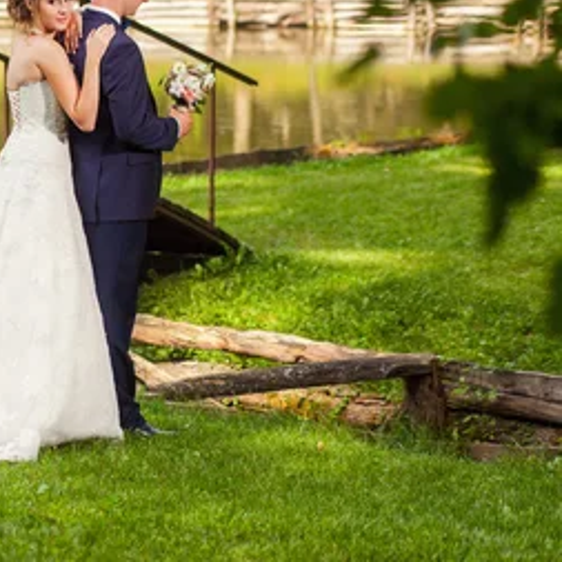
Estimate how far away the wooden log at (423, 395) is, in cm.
1548.0
